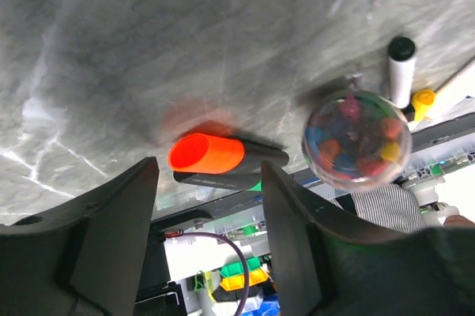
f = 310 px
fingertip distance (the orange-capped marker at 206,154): 0.9 centimeters
